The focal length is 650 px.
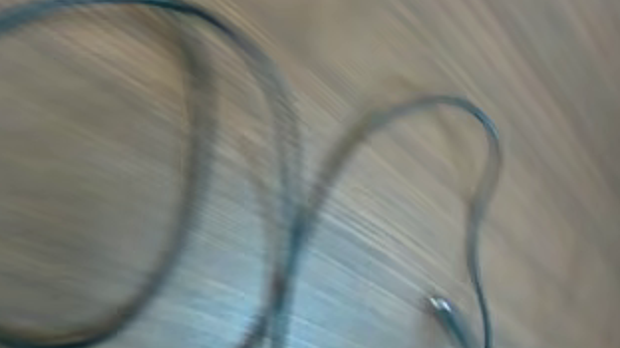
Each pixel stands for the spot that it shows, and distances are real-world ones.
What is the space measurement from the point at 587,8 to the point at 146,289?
37.0cm

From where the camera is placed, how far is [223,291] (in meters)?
0.249

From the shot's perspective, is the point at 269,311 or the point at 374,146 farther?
the point at 374,146

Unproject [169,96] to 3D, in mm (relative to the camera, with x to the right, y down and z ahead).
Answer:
(-49, -27, 224)

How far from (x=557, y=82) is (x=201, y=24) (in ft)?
0.939

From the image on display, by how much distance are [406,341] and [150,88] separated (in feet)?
0.658

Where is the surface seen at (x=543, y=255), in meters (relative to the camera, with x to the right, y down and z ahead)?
(0.157, 0.056, 0.452)

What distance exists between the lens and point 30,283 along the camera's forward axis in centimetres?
19.1

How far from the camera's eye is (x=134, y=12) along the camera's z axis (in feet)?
0.695

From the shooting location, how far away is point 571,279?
490 millimetres

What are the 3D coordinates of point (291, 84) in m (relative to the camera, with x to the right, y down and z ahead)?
(-0.009, -0.036, 0.266)

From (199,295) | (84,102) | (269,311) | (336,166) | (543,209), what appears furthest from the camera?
(543,209)

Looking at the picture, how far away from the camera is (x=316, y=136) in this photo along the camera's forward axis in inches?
11.03

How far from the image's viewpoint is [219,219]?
0.244m

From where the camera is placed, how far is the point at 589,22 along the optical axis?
464mm

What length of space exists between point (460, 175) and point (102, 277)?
22.0cm

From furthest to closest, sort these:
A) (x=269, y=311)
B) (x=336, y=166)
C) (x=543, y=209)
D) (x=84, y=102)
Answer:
(x=543, y=209)
(x=336, y=166)
(x=269, y=311)
(x=84, y=102)

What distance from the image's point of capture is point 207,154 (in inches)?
9.37

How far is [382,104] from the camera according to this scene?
0.310 m

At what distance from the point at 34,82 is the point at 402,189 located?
19.2 cm

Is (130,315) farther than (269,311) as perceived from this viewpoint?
No

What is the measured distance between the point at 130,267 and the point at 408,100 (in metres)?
0.167

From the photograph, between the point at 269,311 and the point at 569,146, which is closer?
the point at 269,311
